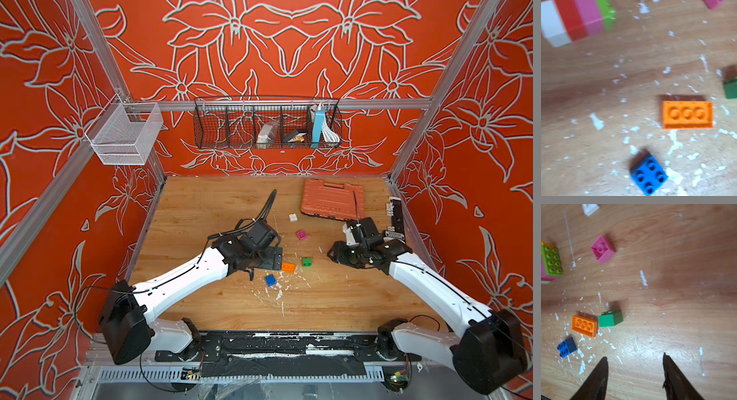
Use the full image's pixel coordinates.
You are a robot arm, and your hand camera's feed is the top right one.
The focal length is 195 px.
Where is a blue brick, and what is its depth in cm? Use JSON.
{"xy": [648, 176], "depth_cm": 21.4}
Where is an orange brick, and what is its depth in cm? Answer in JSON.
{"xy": [687, 114], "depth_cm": 23.9}
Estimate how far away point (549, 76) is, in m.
0.21
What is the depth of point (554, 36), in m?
0.19
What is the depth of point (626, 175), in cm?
22.7
